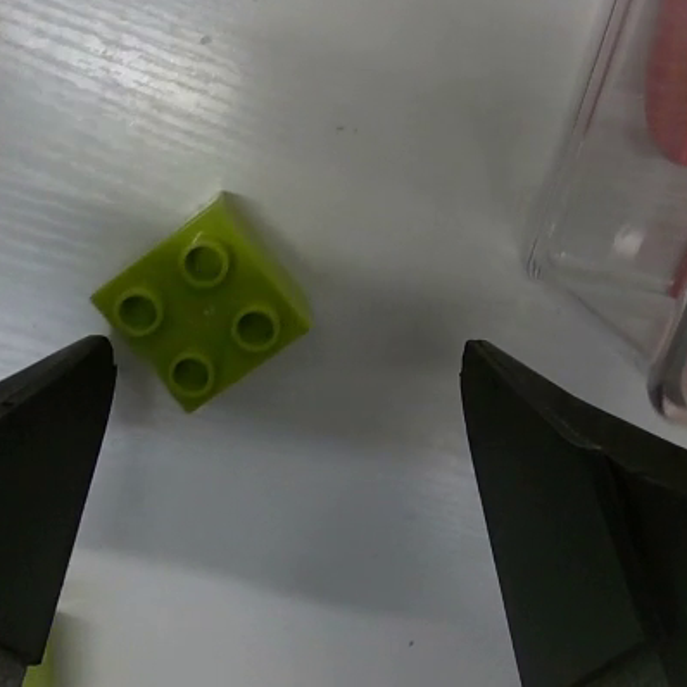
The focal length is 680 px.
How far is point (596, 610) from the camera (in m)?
0.08
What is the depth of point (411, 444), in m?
0.16
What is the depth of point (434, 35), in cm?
14.0
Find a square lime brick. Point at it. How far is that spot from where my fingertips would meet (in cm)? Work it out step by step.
Where the fingertips would meet: pixel (283, 355), depth ≈ 14.9 cm
Square lime brick: pixel (209, 306), depth ≈ 13.2 cm
Forward = object depth − fingertip depth = 13.2 − 14.9 = -1.7 cm
Right of the fingertips ≈ -1.4 cm
Down from the fingertips ≈ -1.2 cm
Total distance = √(forward² + right² + down²) = √((-1.7)² + (-1.4)² + (-1.2)²) = 2.5 cm
